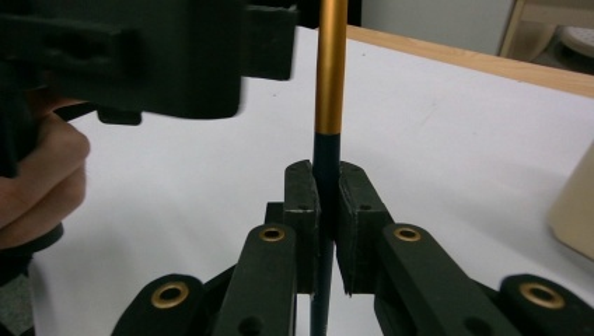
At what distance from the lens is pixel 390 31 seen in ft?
5.080

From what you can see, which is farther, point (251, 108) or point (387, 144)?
point (251, 108)

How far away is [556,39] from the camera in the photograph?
1.589 meters

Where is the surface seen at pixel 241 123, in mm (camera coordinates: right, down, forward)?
(-66, -53, 367)

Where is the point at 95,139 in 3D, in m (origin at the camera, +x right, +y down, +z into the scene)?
(-0.256, -0.036, 0.386)

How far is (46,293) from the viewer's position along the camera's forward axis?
0.226 m

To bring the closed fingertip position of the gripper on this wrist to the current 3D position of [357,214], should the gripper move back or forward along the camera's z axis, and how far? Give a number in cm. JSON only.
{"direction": "back", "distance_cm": 3.5}

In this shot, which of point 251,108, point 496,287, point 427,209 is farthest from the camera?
point 251,108

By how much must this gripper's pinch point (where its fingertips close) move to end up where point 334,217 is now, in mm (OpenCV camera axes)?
(3, 9, -15)

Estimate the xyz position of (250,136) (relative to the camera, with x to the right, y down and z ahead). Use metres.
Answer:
(-0.052, -0.035, 0.344)

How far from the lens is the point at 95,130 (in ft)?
1.321

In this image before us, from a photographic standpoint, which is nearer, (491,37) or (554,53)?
(491,37)

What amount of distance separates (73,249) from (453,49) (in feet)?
1.804

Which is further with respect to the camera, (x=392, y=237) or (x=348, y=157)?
(x=348, y=157)

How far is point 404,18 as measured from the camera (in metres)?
1.465

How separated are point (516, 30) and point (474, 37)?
15.1cm

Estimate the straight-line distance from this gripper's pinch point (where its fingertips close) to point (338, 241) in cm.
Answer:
2.5

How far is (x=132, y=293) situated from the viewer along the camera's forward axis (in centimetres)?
21.7

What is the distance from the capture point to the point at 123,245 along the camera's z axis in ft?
0.821

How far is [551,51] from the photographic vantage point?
154.2 centimetres

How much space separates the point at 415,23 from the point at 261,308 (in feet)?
5.446

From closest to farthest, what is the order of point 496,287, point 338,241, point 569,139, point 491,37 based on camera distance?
point 338,241
point 496,287
point 569,139
point 491,37

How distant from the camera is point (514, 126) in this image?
0.291 meters

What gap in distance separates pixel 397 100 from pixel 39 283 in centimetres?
37.8

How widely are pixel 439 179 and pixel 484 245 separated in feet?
0.216

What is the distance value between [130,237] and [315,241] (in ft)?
0.761

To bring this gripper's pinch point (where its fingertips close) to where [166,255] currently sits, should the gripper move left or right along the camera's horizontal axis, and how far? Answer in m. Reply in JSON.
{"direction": "left", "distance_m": 0.111}
